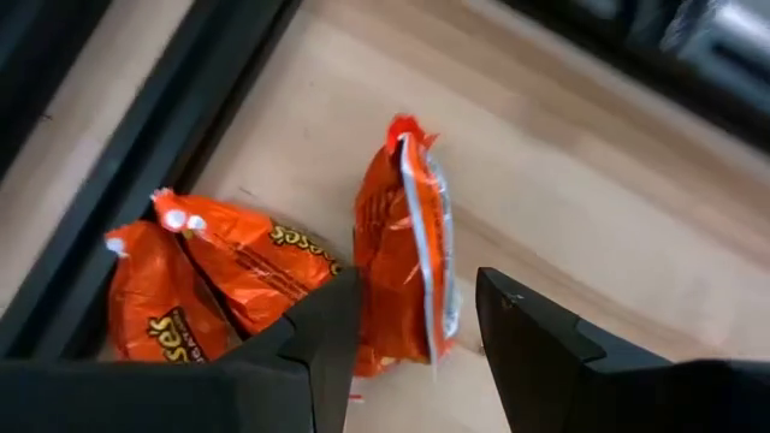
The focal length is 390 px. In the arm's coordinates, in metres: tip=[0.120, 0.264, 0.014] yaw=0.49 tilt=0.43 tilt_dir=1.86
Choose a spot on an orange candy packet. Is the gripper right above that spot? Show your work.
Orange candy packet: pixel (170, 326)
Spot straight below the gripper: (423, 287)
Offset right in the picture ≈ -0.070 m
Offset up in the picture ≈ -0.010 m
Picture right, in the arm's axes = (cos(yaw), sin(yaw)) = (cos(0.49), sin(0.49)) = (0.882, 0.471)
Picture up, in the arm's axes = (-sin(yaw), cos(yaw)) = (-0.471, 0.882)
Move = offset right * picture right + offset up * picture up = -0.070 * (0.882, 0.471) + (-0.010) * (-0.471, 0.882) = (-0.057, -0.042) m
Goal = tip + move = (0.120, 0.264) + (-0.057, -0.042) = (0.063, 0.222) m
Distance to move = sqrt((-0.057)^2 + (-0.042)^2) = 0.071 m
Lined up (within 0.02 m)? 0.071 >= 0.02, so no
